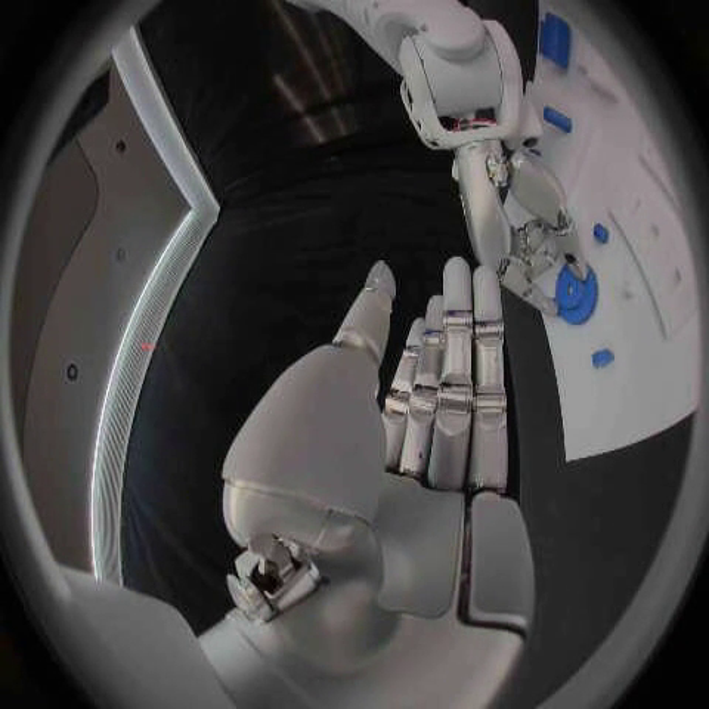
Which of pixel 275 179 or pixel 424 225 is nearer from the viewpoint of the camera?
pixel 424 225

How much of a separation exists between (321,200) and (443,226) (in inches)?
28.45

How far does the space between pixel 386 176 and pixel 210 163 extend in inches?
56.01

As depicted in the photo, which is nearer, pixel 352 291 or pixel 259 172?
pixel 352 291

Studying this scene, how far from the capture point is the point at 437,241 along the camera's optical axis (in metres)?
0.835

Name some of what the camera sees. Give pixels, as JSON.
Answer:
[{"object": "gear", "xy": [573, 294]}]

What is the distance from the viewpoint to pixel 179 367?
2.746 feet

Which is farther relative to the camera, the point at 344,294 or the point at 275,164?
the point at 275,164

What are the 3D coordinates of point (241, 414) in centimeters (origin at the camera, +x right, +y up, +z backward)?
(-46.4, -18.7, -70.9)

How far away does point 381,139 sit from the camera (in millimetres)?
1006

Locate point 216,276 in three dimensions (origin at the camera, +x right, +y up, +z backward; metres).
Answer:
(-0.878, 0.386, -1.030)

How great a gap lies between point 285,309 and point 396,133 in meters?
1.102

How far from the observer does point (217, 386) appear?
30.32 inches

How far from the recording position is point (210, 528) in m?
0.553

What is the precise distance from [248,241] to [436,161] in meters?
1.259

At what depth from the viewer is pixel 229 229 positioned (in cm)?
119.3

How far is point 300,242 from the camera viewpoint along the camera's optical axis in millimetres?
975

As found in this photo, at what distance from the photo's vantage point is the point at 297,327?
800 millimetres
